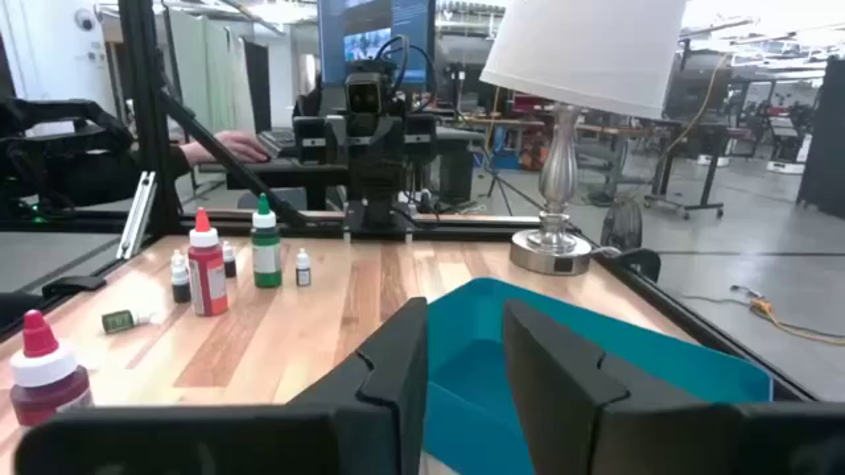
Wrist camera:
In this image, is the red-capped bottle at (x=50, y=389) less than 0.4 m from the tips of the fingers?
Yes
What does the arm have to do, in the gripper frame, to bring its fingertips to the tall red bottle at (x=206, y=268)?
Left by 0.246 m; down by 0.135 m; forward by 0.325 m
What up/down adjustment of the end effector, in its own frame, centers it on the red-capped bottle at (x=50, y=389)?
Down by 0.108 m
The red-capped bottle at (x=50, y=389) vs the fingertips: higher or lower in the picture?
Lower
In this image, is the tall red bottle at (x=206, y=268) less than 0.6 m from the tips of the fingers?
Yes
